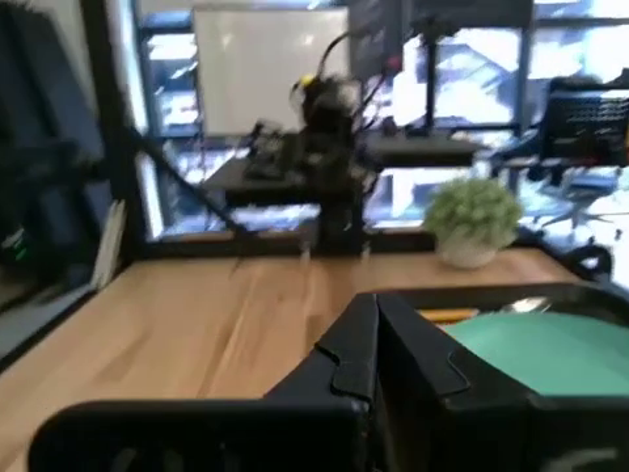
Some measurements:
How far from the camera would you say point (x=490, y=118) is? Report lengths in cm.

around 366.0 cm

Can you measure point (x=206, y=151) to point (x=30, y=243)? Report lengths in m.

around 2.832 m

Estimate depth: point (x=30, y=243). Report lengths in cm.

around 85.5 cm

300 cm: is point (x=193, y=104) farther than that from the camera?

yep

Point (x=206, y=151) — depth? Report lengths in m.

around 3.575 m

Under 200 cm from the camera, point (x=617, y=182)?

nope

